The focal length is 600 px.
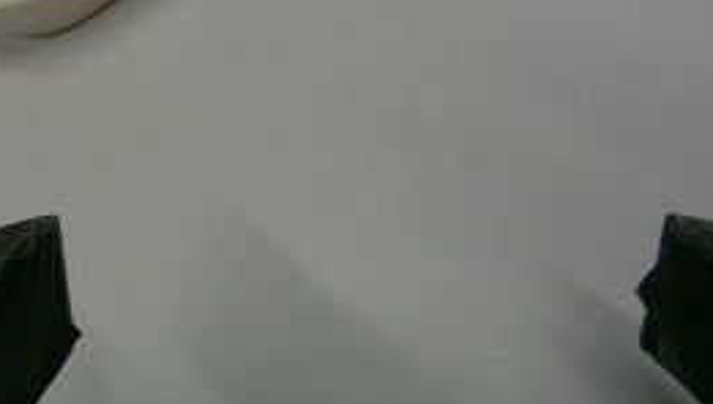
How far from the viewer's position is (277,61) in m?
0.158

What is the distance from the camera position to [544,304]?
0.373 ft

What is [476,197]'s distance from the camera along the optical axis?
0.128 meters

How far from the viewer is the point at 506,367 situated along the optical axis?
108 millimetres

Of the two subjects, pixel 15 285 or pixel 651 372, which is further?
pixel 651 372

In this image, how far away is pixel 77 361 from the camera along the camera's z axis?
0.384 feet

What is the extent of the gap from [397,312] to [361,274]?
0.035 feet

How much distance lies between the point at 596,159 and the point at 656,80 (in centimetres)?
2.7

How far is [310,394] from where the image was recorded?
0.109m

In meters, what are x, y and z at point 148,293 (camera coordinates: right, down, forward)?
(-0.045, 0.020, 0.124)

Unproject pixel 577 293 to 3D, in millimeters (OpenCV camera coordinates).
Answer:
(40, 17, 114)

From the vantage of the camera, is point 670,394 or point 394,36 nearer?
point 670,394

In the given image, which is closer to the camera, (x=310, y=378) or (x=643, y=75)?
(x=310, y=378)

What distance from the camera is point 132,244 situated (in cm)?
13.2

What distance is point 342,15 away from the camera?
0.165m

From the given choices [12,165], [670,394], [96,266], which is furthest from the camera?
[12,165]

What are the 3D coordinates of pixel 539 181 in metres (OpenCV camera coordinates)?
(0.038, -0.004, 0.128)

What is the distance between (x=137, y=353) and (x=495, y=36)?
0.371 feet

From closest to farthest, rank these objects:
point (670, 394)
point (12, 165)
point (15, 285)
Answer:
point (15, 285), point (670, 394), point (12, 165)

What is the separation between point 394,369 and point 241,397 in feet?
0.095

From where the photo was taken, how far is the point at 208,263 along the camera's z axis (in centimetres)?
12.7

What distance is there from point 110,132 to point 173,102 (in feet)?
0.060

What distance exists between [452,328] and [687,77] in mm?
80
